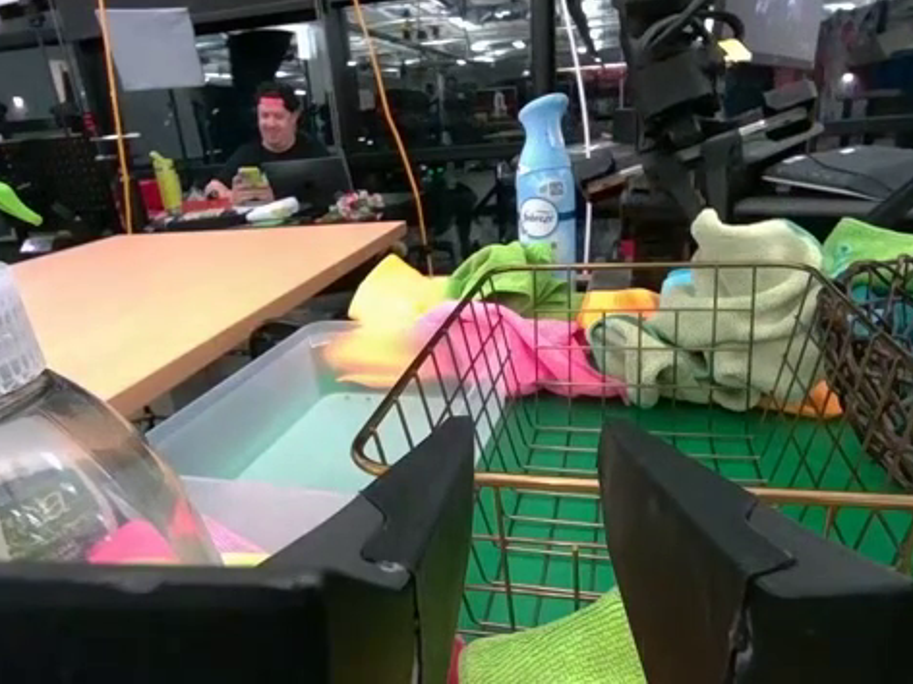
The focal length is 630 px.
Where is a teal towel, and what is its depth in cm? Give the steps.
Position in the image: (736, 313)
Opposite edges: (725, 388), (767, 221)
Apparent size = sqrt((767 - 725)^2 + (388 - 221)^2) = 172 px
Actual size ≈ 12.6 cm
Distance from the camera = focal length * actual size / apparent size = 630 * 12.6 / 172 = 46.2 cm
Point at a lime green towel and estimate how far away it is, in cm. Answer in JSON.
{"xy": [577, 652], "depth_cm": 20.3}
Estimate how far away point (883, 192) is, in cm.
91.3
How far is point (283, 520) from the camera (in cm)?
31.9
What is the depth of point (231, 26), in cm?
339.5
